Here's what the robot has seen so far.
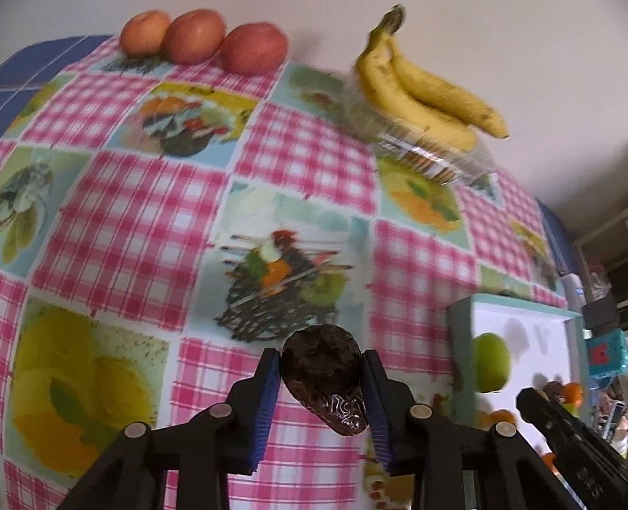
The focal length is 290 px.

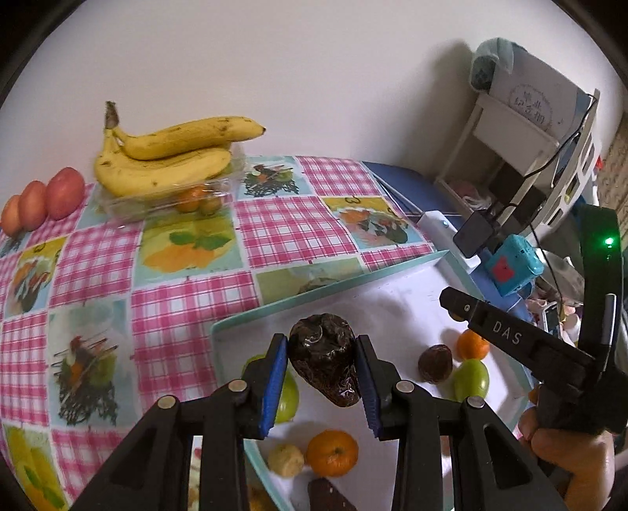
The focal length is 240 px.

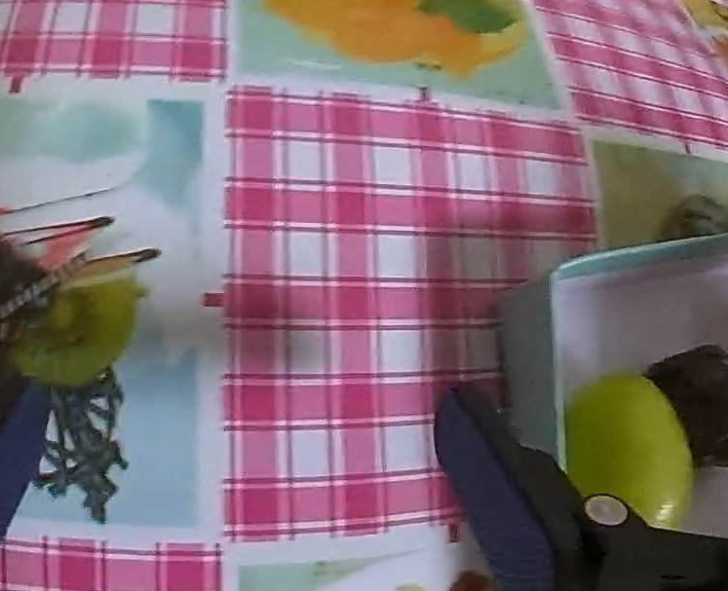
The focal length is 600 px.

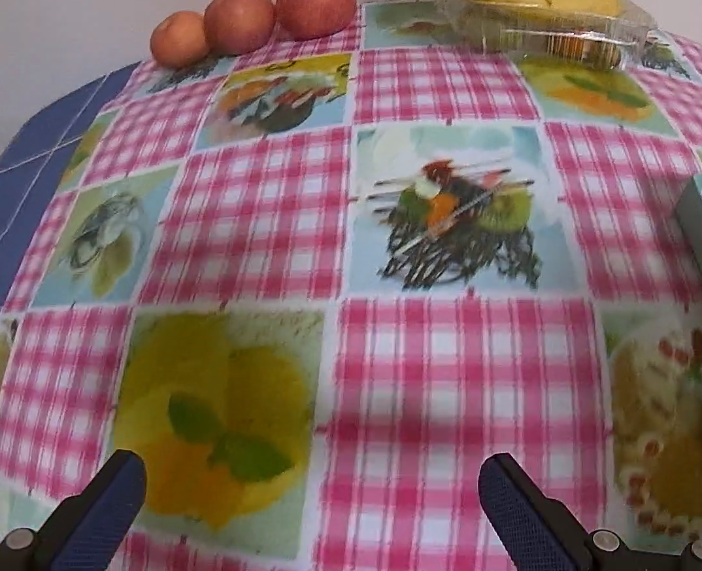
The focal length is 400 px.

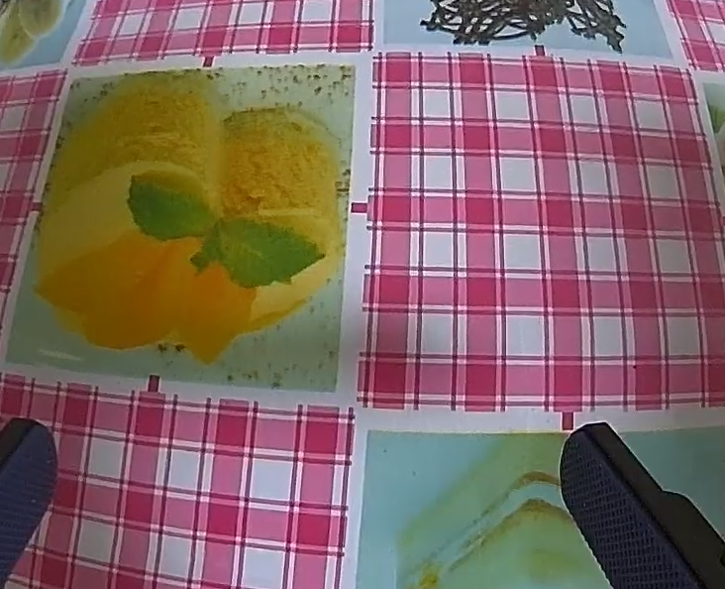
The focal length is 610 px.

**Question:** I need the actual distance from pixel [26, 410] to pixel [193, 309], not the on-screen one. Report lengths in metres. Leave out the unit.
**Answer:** 0.067

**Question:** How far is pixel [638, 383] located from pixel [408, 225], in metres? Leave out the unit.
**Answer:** 0.086

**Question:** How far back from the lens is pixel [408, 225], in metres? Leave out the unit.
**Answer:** 0.188

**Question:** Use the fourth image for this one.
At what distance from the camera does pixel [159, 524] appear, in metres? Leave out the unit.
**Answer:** 0.147

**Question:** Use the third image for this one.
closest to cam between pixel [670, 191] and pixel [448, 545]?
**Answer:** pixel [448, 545]

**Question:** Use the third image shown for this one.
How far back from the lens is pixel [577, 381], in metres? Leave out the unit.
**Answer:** 0.174

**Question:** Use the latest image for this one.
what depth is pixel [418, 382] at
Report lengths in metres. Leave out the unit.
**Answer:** 0.173

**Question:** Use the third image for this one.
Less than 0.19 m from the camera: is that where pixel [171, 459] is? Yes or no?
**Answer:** Yes.

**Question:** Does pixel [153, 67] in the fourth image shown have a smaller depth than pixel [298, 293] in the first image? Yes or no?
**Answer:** No.

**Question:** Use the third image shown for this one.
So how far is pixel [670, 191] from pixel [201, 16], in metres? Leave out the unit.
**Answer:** 0.180

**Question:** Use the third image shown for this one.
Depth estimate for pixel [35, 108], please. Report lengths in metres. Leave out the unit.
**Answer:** 0.142

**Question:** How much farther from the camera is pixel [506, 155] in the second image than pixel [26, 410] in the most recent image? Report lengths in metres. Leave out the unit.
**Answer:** 0.171

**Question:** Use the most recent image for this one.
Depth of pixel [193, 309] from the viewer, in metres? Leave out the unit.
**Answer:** 0.183

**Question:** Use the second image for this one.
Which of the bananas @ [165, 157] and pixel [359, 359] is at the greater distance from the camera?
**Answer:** bananas @ [165, 157]

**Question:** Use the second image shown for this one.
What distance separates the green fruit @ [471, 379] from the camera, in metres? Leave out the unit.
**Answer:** 0.178

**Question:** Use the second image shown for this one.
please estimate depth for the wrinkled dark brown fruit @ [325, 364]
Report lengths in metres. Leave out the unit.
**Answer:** 0.108

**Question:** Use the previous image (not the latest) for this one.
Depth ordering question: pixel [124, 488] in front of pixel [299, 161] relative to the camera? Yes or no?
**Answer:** Yes.

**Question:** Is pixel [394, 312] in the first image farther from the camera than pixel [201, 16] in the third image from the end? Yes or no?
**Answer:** Yes.

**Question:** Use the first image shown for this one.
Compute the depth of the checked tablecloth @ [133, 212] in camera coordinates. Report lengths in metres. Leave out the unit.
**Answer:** 0.174

